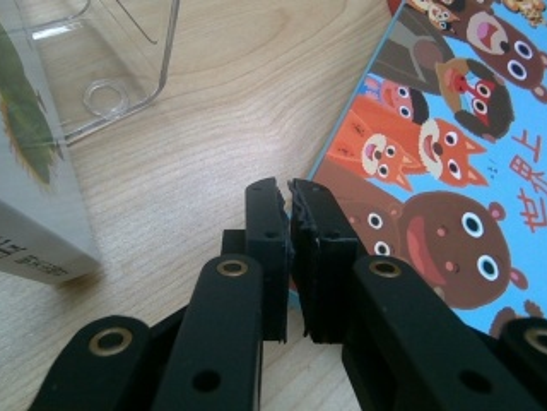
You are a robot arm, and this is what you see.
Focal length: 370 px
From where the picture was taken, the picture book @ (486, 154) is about 160 mm away.
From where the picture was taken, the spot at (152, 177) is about 127 mm away.
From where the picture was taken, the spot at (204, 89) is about 147 mm away.
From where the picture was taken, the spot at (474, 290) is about 125 mm away.
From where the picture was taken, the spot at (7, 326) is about 96 mm away.
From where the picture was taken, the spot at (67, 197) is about 89 mm away.
